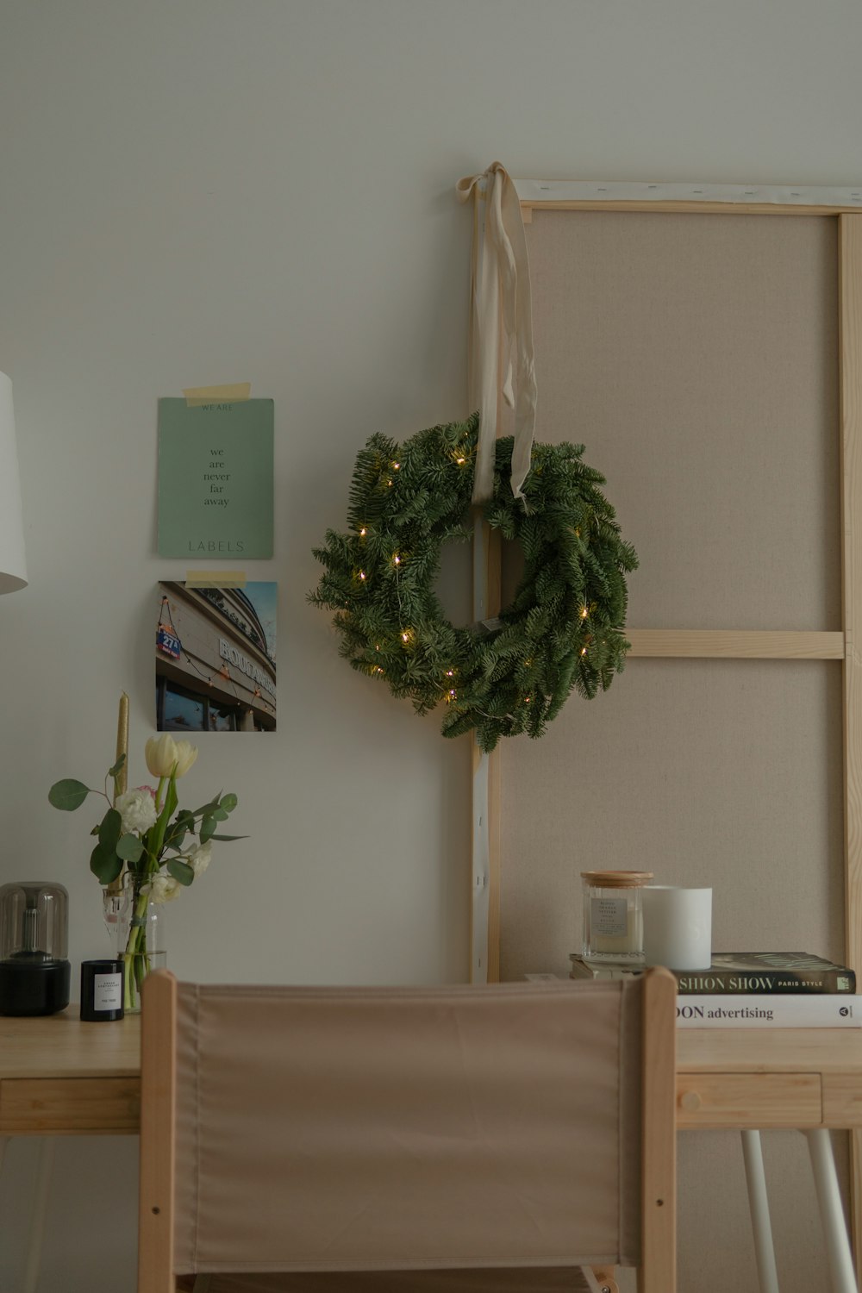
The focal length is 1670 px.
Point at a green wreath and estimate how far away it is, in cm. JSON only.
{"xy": [526, 628], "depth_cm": 206.9}
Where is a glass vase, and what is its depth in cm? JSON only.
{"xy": [134, 935], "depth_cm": 204.4}
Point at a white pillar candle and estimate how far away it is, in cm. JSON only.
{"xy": [677, 927], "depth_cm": 199.7}
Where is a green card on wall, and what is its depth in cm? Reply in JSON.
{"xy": [216, 480], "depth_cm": 220.4}
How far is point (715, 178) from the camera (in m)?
2.250
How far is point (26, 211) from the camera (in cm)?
222.7
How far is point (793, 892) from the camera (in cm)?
218.5
